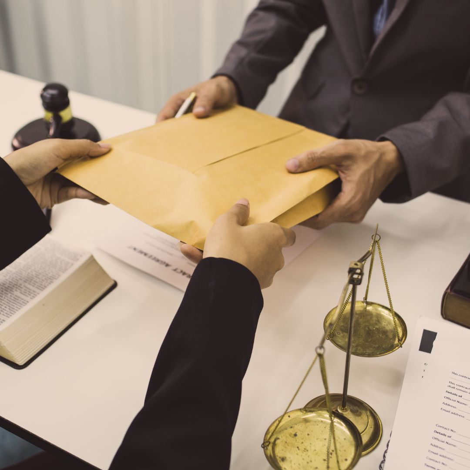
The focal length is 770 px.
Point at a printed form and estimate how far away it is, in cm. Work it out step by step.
Position in the image: (168, 253)
Opposite edges: (100, 249), (318, 236)
Size in pixels = sqrt((318 - 100)^2 + (249 - 236)^2) = 218 px
Physical size ≈ 29.3 cm
Distance = focal length * physical size / size in pixels = 770 * 29.3 / 218 = 103.5 cm
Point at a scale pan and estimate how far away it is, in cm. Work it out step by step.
Position in the image: (368, 330)
Opposite edges: (323, 326), (406, 333)
Size in pixels = sqrt((406 - 323)^2 + (333 - 326)^2) = 83 px
Physical size ≈ 8.9 cm
Distance = focal length * physical size / size in pixels = 770 * 8.9 / 83 = 82.6 cm
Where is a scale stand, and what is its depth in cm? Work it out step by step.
Position in the image: (336, 412)
Opposite edges: (306, 468), (377, 226)
Size in pixels = sqrt((377 - 306)^2 + (468 - 226)^2) = 252 px
Physical size ≈ 24.9 cm
Distance = focal length * physical size / size in pixels = 770 * 24.9 / 252 = 76.1 cm
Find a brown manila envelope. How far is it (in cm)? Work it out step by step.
Position in the image: (208, 171)
Opposite edges: (63, 175), (332, 169)
Size in pixels = sqrt((332 - 63)^2 + (175 - 169)^2) = 269 px
Physical size ≈ 32.8 cm
Distance = focal length * physical size / size in pixels = 770 * 32.8 / 269 = 93.9 cm
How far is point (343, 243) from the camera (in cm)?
106.2
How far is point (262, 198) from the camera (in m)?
0.91
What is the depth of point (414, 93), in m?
1.23
